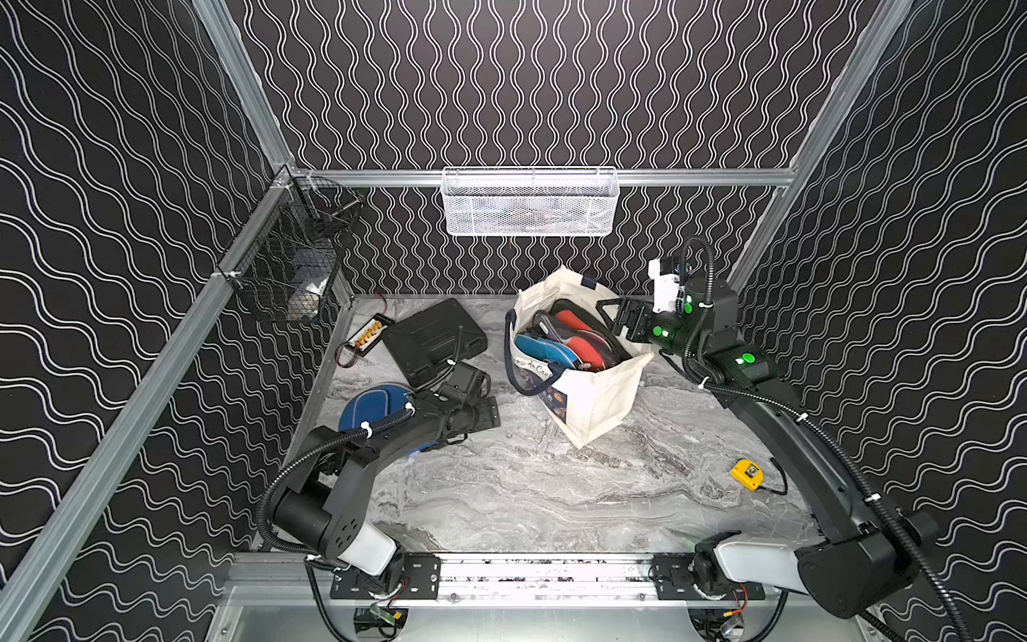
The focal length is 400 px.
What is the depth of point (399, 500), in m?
0.855
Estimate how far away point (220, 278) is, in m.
0.704
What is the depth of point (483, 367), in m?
1.073
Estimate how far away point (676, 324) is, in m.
0.611
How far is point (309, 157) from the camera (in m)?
0.936
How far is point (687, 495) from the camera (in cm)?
86.3
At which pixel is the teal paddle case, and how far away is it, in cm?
(535, 347), 95.5 cm
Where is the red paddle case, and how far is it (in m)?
(593, 346), 0.878 m
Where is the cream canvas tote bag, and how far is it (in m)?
(564, 346), 0.878 m
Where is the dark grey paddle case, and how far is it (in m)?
(568, 318), 0.994 m
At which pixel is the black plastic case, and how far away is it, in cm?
(414, 342), 104.7 cm
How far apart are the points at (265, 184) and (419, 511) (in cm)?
78.9
